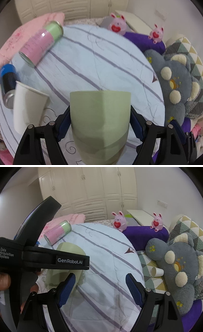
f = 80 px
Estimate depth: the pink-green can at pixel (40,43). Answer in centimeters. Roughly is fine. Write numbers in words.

fourteen centimetres

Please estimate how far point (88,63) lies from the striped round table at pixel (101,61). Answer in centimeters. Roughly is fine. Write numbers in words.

three centimetres

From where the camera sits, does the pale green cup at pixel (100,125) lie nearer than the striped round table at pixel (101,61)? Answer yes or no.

yes

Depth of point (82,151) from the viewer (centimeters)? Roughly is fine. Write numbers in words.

seven centimetres

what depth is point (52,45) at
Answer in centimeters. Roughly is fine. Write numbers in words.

eighteen centimetres

